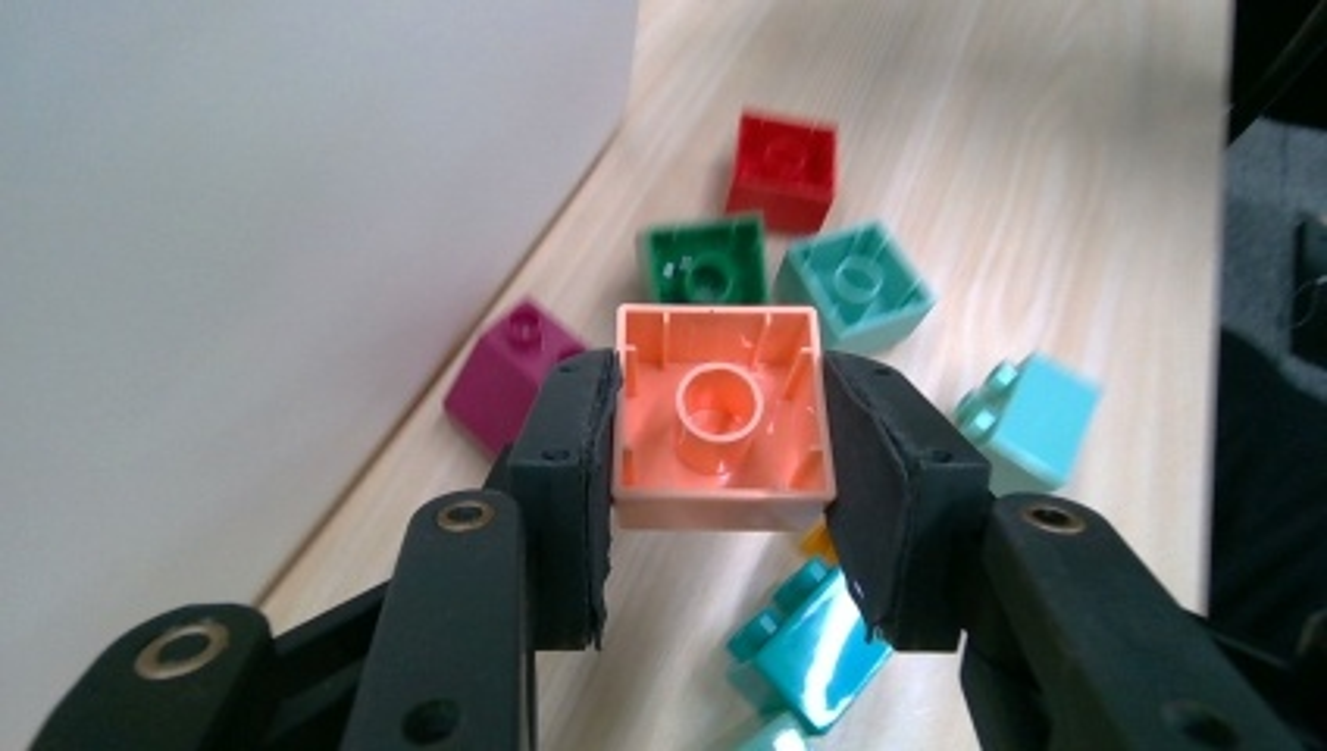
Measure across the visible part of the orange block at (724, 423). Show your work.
Actual span ≈ 3.4 cm
Endpoints: (724, 308), (724, 527)
Span in pixels = 527 − 308 = 219 px
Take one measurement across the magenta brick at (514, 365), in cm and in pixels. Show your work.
Actual span ≈ 3.4 cm
Endpoints: (467, 427), (549, 320)
Span in pixels = √((549 − 467)² + (427 − 320)²) = 135 px
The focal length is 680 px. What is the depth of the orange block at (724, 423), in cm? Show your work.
Distance = focal length × actual span ÷ span in pixels = 680 × 3.4 ÷ 219 = 10.6 cm
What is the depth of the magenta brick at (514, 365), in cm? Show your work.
Distance = focal length × actual span ÷ span in pixels = 680 × 3.4 ÷ 135 = 17.1 cm
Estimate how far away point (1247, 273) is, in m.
1.13
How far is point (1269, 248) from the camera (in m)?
1.16
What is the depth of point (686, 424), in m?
0.10
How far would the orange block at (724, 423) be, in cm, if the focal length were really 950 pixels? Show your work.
Distance = focal length × actual span ÷ span in pixels = 950 × 3.4 ÷ 219 = 14.7 cm
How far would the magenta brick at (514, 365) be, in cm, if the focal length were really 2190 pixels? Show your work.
Distance = focal length × actual span ÷ span in pixels = 2190 × 3.4 ÷ 135 = 55.2 cm
